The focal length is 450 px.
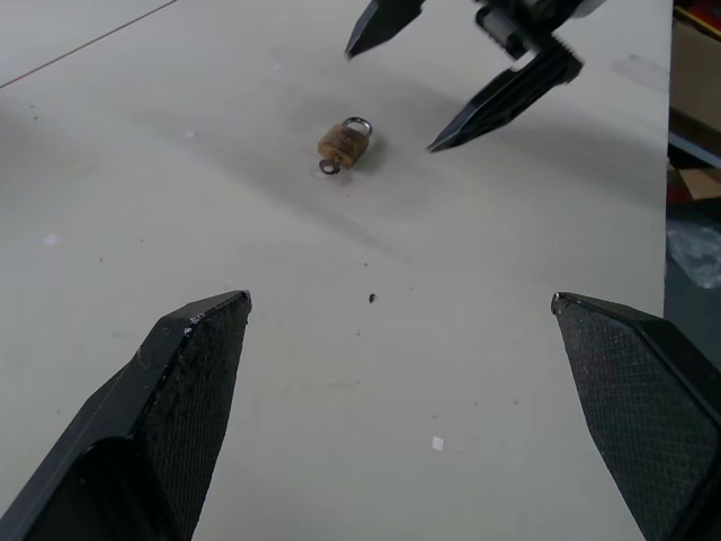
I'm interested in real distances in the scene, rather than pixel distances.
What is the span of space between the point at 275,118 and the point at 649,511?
267 millimetres

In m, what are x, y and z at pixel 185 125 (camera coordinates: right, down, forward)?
(-0.104, -0.088, 0.263)

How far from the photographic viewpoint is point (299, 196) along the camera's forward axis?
0.25 meters

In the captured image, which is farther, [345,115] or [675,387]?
[345,115]

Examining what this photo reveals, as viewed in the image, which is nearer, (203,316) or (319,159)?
(203,316)

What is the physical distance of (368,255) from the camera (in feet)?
0.76

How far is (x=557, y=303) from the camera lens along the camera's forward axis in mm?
101

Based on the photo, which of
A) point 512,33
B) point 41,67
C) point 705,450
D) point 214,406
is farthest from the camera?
point 41,67

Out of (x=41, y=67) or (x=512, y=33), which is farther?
(x=41, y=67)

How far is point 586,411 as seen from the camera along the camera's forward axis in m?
0.09

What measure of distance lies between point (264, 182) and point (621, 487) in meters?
0.22

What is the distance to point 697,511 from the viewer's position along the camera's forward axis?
0.197 ft

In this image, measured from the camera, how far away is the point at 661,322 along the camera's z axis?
7.5 centimetres

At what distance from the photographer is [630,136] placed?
1.083 feet

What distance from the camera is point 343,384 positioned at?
18.5 cm

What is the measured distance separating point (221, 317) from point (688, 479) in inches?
3.10

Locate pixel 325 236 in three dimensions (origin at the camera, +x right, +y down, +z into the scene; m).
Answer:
(-0.018, -0.019, 0.233)

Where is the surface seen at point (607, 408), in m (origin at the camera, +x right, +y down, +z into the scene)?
(0.045, 0.025, 0.081)

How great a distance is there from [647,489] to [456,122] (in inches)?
7.13

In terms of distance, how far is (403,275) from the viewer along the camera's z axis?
0.23 meters

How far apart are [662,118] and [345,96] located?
262 mm

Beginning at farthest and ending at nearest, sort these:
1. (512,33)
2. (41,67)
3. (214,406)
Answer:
(41,67) → (512,33) → (214,406)

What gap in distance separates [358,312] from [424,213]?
7.7cm
